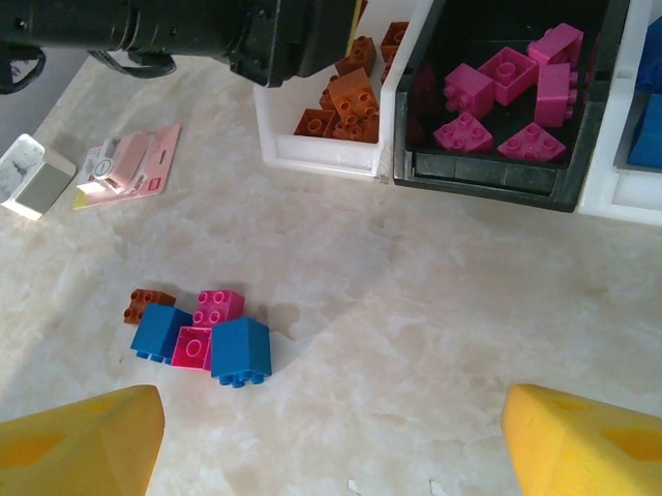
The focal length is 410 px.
Operator: Can you confirm the flat pink packet at (127, 166) lies to the right of the end effector? Format: JSON
Robot: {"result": false}
Operator: Measured only along the gripper's pointing direction, how far away from the fingertips is the flat pink packet at (127, 166)? Answer in inches. Format: JSON
Robot: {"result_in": 14.8}
